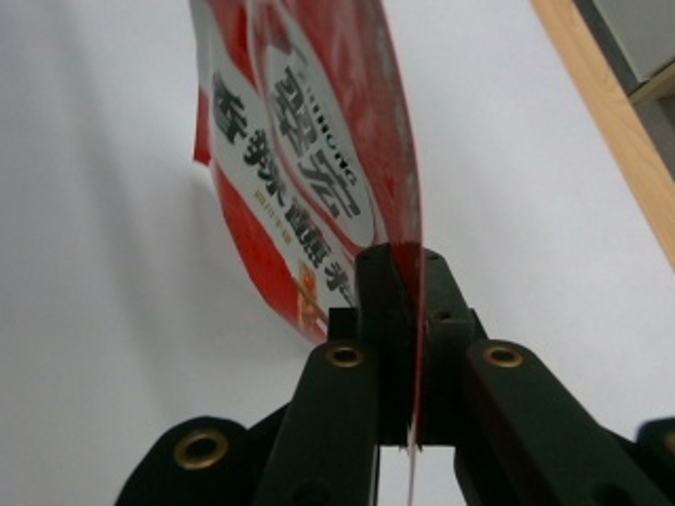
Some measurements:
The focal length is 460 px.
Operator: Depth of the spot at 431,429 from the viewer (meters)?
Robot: about 0.078 meters
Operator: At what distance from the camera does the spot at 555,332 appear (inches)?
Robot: about 12.5 inches
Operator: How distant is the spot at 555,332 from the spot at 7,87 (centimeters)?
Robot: about 38.0 centimeters
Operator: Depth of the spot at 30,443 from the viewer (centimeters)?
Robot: about 22.0 centimeters
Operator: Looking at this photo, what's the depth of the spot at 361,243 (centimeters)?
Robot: about 12.2 centimeters
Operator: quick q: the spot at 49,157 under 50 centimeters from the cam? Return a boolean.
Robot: true
